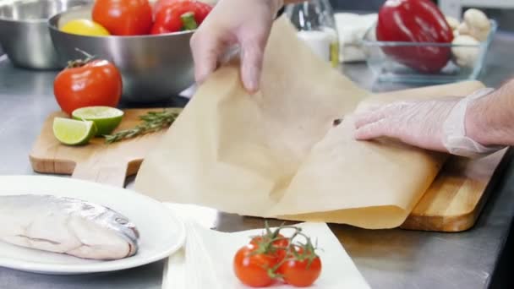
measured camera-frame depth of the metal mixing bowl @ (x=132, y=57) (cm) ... 178.4
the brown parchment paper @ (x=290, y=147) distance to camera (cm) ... 163.0
